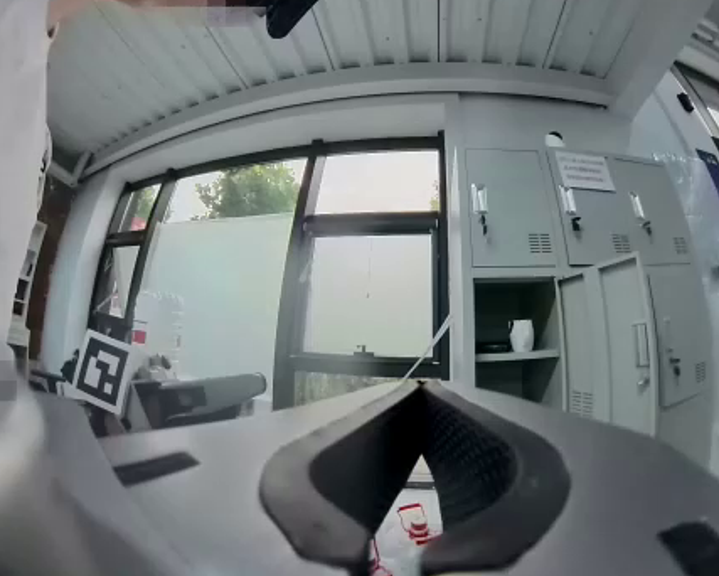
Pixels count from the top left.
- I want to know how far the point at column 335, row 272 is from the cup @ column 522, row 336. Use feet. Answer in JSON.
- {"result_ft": 3.7}
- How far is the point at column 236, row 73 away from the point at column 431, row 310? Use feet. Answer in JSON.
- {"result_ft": 7.0}
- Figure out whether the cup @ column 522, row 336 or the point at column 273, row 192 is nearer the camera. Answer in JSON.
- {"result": "cup @ column 522, row 336"}
